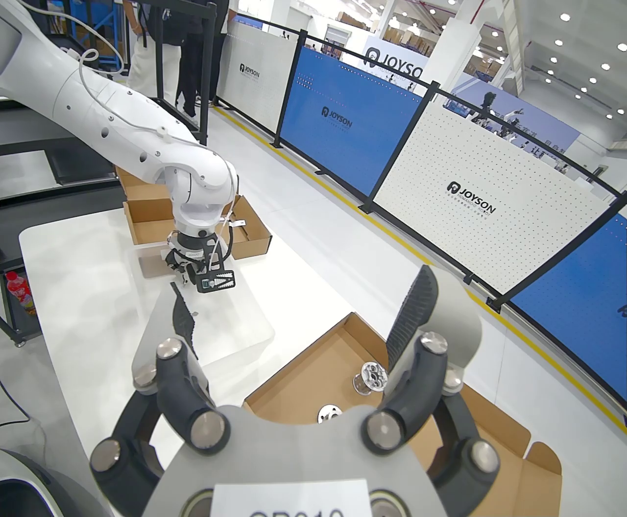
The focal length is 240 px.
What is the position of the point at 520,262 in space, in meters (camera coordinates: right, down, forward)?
(1.483, 0.006, 1.559)

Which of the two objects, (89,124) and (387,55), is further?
(387,55)

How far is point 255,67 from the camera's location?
2511 mm

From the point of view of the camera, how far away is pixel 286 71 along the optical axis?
7.494 feet

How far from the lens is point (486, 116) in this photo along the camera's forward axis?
1.517 m

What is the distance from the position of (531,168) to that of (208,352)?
1967 millimetres

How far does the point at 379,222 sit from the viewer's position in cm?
222.0

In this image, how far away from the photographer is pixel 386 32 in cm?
359.8

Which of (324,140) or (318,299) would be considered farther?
(324,140)

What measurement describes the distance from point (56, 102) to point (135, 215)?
0.372 meters

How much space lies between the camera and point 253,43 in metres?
2.408

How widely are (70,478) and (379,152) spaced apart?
96.86 inches

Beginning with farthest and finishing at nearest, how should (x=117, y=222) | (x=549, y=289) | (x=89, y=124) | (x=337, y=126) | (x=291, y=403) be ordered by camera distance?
1. (x=337, y=126)
2. (x=549, y=289)
3. (x=117, y=222)
4. (x=291, y=403)
5. (x=89, y=124)

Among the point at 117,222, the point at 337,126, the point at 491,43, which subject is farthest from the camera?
the point at 491,43

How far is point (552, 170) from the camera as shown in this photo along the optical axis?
1.281 meters

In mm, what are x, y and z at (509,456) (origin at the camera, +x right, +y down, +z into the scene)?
(384, 365, 409)

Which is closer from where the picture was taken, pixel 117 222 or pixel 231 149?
pixel 117 222

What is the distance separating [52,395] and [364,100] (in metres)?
2.548

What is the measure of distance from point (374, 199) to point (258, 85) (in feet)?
6.182

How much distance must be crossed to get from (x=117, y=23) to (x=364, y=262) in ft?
15.642

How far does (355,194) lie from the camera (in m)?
2.266

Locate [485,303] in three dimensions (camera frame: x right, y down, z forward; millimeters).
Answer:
(1387, 327, 1786)

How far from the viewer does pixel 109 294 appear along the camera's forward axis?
0.476 meters
